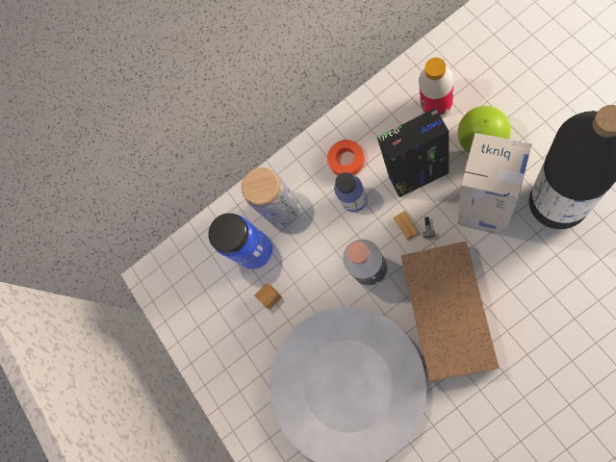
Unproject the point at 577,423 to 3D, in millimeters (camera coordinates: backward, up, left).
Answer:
(-841, -270, -380)

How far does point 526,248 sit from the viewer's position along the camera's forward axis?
0.91 metres

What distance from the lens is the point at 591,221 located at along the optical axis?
2.953 ft

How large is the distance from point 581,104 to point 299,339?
1.902 ft

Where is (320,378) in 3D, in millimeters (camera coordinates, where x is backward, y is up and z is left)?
(-931, -230, -20)

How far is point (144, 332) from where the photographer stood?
1.21 metres

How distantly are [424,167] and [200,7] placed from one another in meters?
1.29

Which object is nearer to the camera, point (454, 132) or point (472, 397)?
point (472, 397)

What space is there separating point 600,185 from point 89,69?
66.47 inches

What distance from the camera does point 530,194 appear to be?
0.91 meters

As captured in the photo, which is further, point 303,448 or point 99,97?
point 99,97

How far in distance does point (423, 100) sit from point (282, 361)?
468 mm

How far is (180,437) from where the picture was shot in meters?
1.04

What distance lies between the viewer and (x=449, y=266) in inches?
35.34

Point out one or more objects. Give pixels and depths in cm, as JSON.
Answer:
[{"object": "plate", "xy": [347, 386], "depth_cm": 92.0}]

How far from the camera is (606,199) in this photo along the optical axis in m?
0.90

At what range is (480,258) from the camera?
0.92 metres
